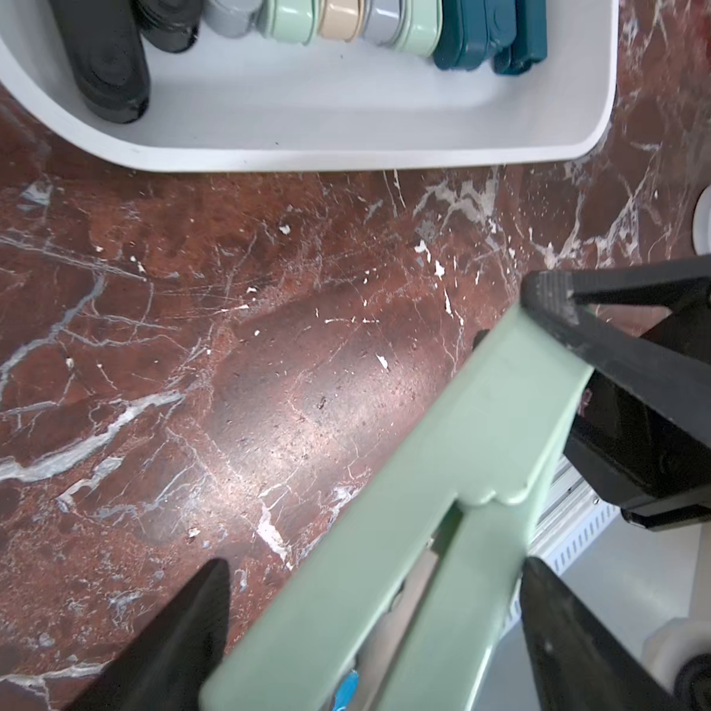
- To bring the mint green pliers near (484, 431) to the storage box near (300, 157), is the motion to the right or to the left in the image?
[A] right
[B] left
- B
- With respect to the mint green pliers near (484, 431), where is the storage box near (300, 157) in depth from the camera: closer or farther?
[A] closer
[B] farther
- B
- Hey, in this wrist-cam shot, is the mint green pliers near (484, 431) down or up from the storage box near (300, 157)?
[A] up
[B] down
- B
